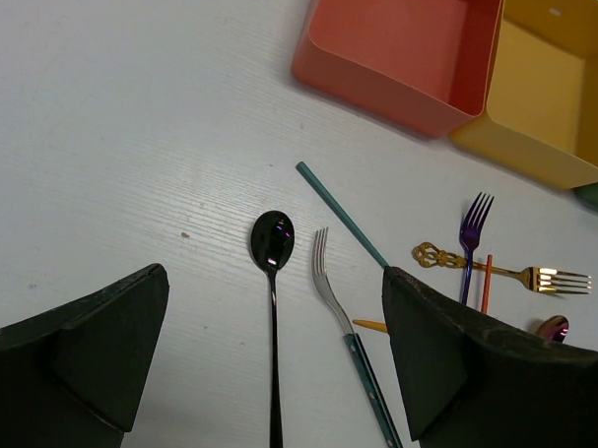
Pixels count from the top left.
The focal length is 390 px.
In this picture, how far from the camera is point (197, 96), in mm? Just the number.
352
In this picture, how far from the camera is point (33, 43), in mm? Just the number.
317
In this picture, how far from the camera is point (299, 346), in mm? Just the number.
341
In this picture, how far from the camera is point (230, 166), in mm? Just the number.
350
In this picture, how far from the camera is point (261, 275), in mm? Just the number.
342
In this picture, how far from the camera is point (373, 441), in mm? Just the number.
347
